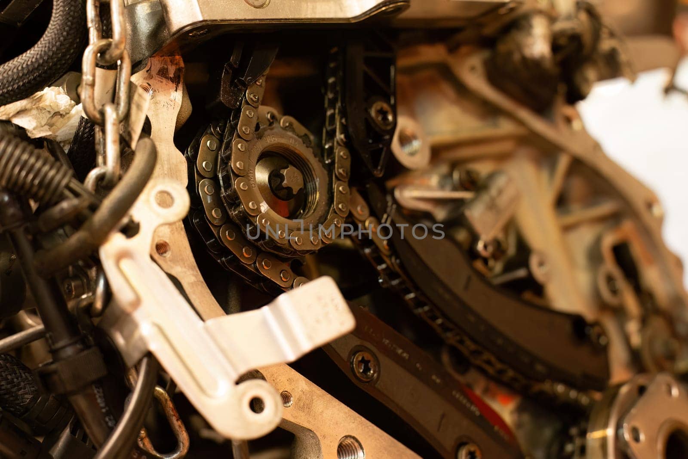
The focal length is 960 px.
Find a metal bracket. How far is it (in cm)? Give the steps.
Location: (217, 337)
Edges: (99, 250), (281, 405)
Span in pixels = √((281 - 99)² + (405 - 250)²) = 239 px
Real span ≈ 8.5 cm
Depth = focal length · real span / span in pixels = 960 · 8.5 / 239 = 34.1 cm
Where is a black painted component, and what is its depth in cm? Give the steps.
Location: (496, 312)
Edges: (368, 190), (603, 388)
Span in pixels = √((603 - 368)² + (388 - 190)²) = 307 px
Real span ≈ 16.2 cm
Depth = focal length · real span / span in pixels = 960 · 16.2 / 307 = 50.7 cm
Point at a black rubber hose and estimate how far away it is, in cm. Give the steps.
Location: (102, 214)
Edges: (49, 275), (156, 151)
Span in pixels = √((156 - 49)² + (275 - 151)²) = 164 px
Real span ≈ 5.7 cm
Depth = focal length · real span / span in pixels = 960 · 5.7 / 164 = 33.4 cm
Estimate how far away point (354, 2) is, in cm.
43.9
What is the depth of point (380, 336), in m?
0.440
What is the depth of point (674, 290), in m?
0.650
